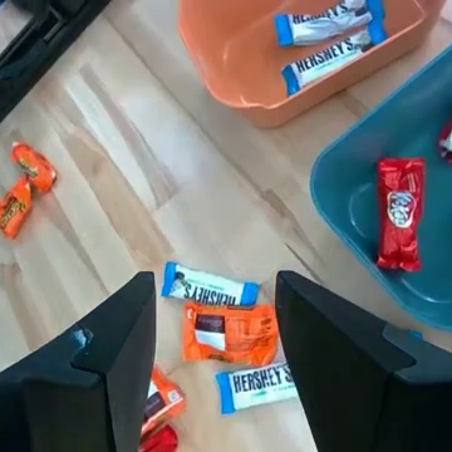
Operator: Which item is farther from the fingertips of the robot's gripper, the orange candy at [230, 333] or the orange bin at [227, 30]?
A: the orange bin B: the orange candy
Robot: A
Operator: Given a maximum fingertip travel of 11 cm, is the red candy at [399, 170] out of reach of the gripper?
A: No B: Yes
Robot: B
